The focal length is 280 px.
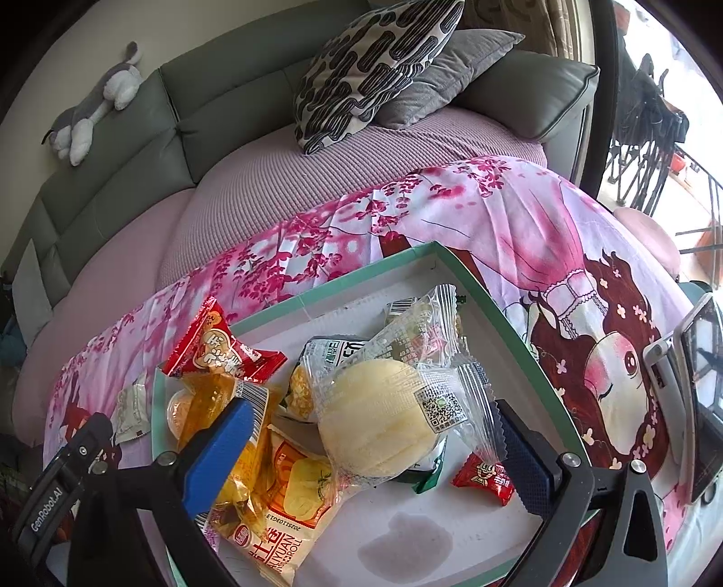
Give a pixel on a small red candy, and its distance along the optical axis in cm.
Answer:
(485, 479), 12.6 cm

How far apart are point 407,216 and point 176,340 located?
0.295m

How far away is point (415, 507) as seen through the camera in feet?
0.454

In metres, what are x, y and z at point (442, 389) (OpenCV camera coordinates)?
(0.030, 0.028, 0.104)

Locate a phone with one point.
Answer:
[705,398]

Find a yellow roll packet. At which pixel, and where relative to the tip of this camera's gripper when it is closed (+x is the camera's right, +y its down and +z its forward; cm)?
(288, 500), offset (-4.5, 6.7, 0.0)

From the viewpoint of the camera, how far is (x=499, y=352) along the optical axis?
17.6cm

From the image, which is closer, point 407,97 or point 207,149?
point 407,97

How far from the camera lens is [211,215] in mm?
406

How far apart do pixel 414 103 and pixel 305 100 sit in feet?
0.671

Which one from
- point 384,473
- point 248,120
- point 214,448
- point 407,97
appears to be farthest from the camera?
point 248,120

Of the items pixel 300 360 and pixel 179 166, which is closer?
pixel 300 360

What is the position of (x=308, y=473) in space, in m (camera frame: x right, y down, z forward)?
(-0.033, 0.088, 0.138)

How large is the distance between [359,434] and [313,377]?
0.070 meters

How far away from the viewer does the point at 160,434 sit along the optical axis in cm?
18.2

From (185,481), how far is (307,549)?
0.373ft

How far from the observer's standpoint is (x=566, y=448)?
0.121 metres

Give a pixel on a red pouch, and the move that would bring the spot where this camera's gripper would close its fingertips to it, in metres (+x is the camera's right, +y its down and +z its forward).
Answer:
(217, 348), offset (-0.108, -0.015, 0.049)

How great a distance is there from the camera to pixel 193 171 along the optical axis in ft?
2.267

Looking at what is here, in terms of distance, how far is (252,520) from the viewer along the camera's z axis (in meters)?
0.113

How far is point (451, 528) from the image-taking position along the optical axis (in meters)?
0.126
